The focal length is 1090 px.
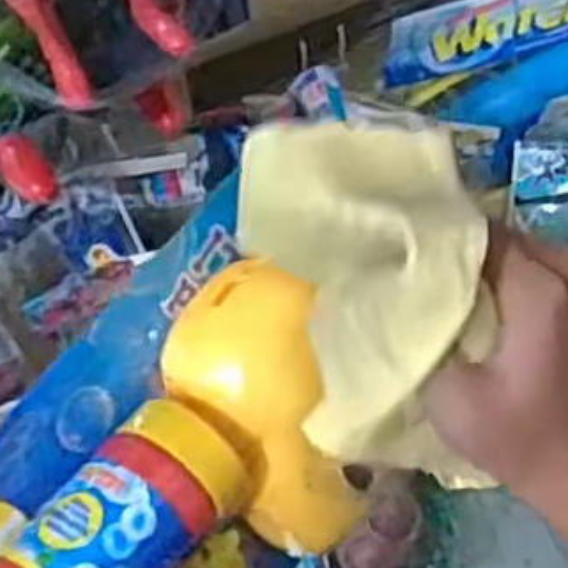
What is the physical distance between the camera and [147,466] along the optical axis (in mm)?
351

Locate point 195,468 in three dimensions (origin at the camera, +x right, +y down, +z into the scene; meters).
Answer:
(-0.029, 0.060, 0.358)

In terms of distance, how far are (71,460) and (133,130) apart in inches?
16.19

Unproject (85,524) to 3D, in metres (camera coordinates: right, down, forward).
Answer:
(-0.061, 0.074, 0.338)

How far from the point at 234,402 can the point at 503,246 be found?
0.356 ft

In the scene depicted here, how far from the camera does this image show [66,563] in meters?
0.330

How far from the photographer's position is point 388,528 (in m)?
1.276

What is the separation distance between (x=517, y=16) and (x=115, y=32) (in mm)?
413

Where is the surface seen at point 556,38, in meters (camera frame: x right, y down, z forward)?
(0.214, -0.193, 0.852)

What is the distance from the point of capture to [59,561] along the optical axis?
1.084ft

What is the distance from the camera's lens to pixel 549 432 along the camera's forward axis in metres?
0.364

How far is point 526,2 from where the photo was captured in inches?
31.73

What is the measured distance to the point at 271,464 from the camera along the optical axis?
0.388 meters

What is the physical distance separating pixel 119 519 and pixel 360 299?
10.3cm

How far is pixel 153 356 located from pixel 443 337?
0.126 metres

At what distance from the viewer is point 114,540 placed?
13.26 inches

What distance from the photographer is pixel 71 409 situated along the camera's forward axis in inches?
14.59
